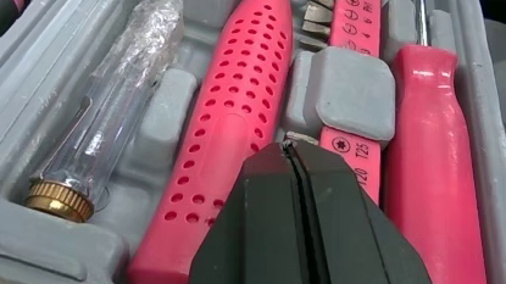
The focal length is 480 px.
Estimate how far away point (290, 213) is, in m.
0.07
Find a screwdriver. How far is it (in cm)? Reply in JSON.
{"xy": [429, 181], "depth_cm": 11.0}
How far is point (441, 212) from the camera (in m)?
0.10
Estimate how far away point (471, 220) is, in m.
0.10
